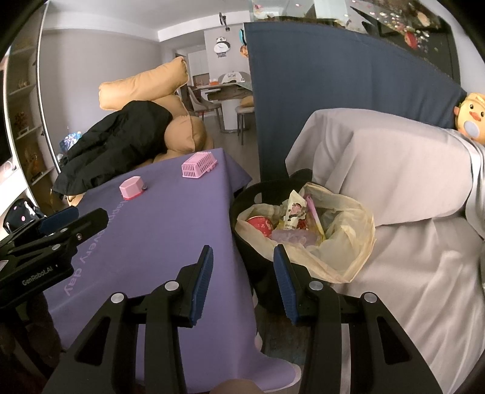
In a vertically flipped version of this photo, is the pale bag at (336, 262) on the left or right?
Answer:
right
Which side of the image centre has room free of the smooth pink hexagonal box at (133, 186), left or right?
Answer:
right
